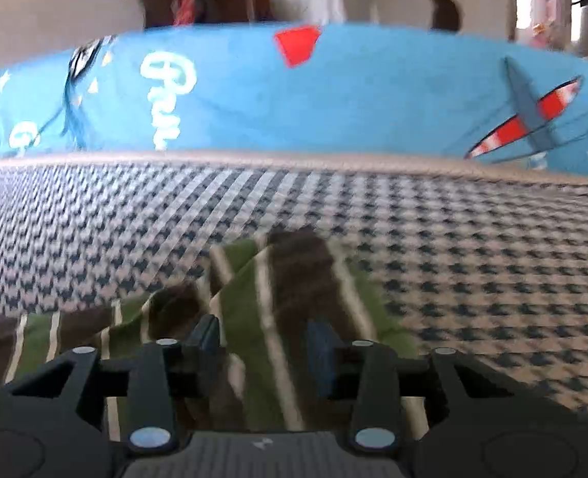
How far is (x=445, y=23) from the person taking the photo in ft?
6.747

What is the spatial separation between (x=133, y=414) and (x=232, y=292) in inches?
5.64

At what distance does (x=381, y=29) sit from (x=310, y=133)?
0.535 ft

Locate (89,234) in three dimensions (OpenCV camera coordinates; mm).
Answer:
(-195, -4, 329)

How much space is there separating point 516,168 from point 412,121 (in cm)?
14.6

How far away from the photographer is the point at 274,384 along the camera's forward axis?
0.165 m

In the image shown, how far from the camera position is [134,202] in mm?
374

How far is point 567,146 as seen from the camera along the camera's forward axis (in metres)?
0.397

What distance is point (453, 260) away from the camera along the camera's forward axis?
27.9 cm

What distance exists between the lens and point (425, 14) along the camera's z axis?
3260 millimetres

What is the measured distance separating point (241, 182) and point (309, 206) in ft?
0.294

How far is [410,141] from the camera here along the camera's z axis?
1.431ft

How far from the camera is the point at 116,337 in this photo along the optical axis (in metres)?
0.211

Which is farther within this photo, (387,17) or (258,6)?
(387,17)

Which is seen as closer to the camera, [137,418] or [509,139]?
[137,418]

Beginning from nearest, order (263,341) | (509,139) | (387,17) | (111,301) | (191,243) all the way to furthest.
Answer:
(263,341), (111,301), (191,243), (509,139), (387,17)

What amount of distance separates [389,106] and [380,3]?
384.4cm

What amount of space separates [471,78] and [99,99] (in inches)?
19.97

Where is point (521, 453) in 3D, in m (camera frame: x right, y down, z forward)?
(0.039, 0.035, 0.048)

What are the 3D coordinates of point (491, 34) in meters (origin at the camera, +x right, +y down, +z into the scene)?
(2.050, -2.047, 3.094)

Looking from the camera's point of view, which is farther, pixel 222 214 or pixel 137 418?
pixel 222 214

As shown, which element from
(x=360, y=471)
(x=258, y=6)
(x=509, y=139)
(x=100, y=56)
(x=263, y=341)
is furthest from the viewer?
(x=258, y=6)

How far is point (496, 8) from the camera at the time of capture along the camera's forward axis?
292.6 centimetres
